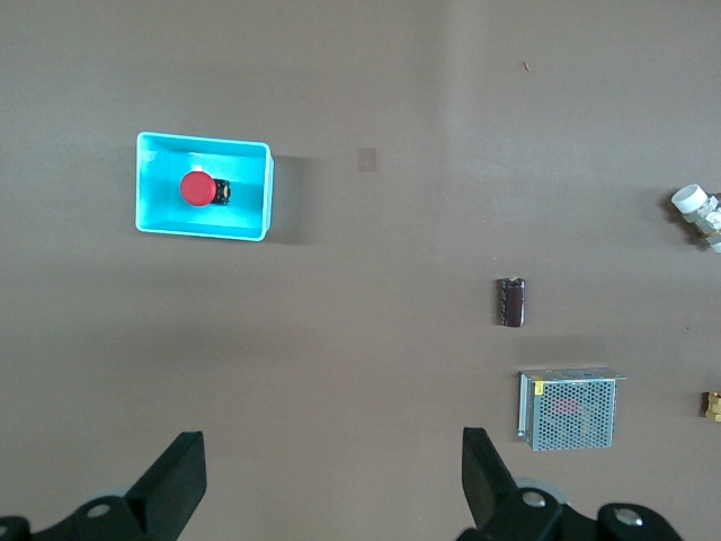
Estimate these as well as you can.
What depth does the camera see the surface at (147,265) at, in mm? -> About 566 millimeters
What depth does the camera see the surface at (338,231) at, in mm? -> About 568 millimeters
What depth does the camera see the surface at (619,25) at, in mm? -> About 544 millimeters
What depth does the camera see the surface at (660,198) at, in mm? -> About 578 millimeters
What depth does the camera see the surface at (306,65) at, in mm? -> About 538 millimeters
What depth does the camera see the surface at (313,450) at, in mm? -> About 611 millimeters
